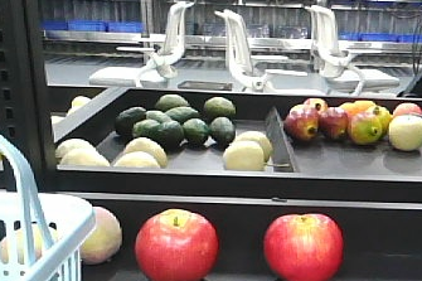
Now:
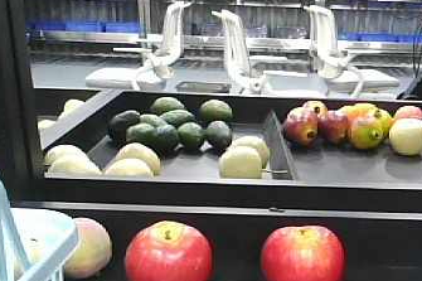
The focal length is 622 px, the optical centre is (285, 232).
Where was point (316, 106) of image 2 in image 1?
[317, 103]
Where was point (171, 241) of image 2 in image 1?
[180, 227]
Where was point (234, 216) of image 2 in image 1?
[239, 205]
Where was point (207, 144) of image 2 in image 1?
[211, 139]
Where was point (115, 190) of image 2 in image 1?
[124, 181]
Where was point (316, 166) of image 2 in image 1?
[317, 161]
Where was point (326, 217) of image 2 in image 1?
[326, 206]
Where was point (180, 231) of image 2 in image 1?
[188, 218]
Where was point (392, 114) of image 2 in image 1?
[391, 110]
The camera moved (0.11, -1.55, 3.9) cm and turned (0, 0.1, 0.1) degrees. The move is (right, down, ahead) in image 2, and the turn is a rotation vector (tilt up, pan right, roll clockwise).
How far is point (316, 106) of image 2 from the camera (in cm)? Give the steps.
In image 1: (317, 103)
Lens distortion: small
Corrected for the turn = (317, 103) rotated by (0, -0.1, -0.1) degrees = (316, 103)
Disparity in y = 103 - 106 = -3 px, too small to triangulate
Estimated depth ≈ 146.9 cm
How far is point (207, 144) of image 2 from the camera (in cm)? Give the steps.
In image 1: (211, 139)
Lens distortion: small
Corrected for the turn = (211, 139) rotated by (0, -0.1, -0.1) degrees = (210, 139)
Disparity in y = 139 - 144 = -5 px, too small to triangulate
Estimated depth ≈ 137.3 cm
